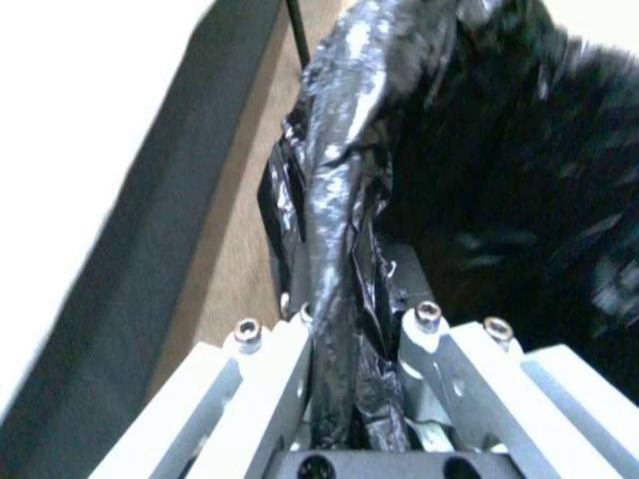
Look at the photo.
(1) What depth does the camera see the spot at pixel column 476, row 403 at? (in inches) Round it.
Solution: 3 inches
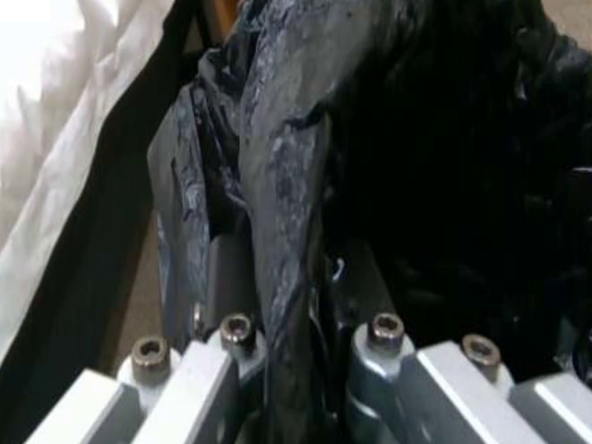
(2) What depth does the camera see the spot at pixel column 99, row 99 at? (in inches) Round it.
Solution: 16 inches
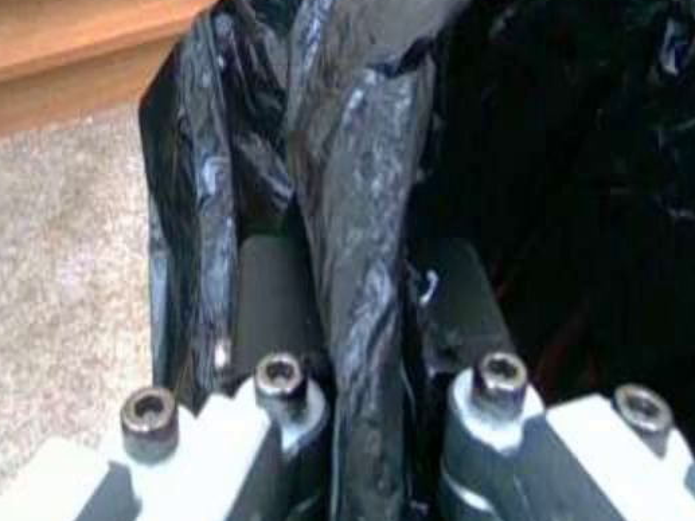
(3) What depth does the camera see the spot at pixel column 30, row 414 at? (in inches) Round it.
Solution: 19 inches
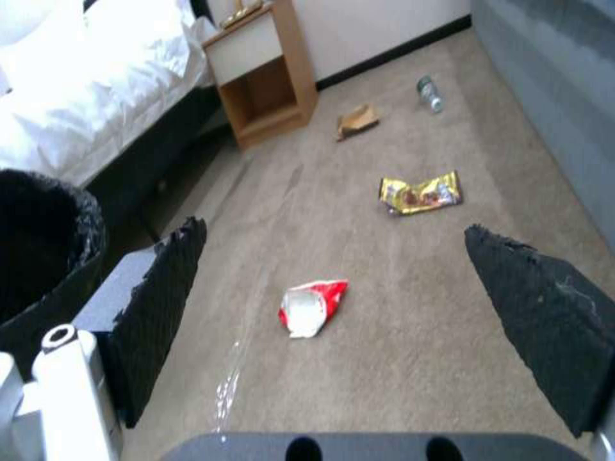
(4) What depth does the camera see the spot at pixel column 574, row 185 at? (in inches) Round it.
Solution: 24 inches
